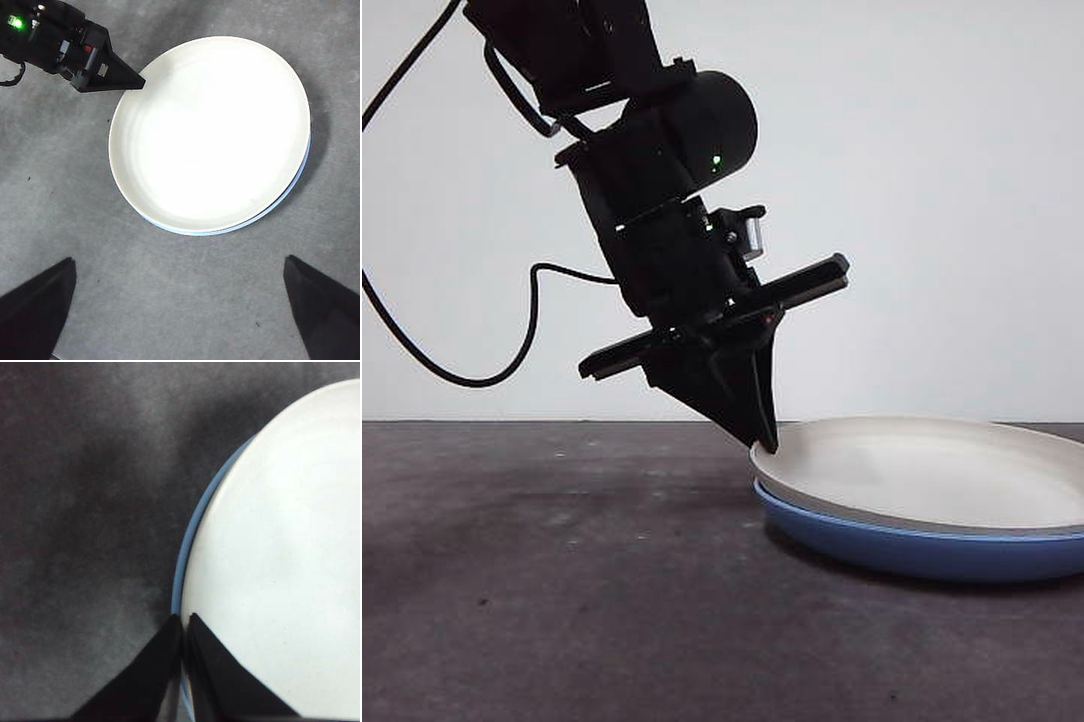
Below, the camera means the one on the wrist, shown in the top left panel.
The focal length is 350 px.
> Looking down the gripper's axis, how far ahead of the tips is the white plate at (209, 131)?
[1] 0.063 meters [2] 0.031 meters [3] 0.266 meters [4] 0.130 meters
3
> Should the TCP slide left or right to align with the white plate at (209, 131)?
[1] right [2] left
1
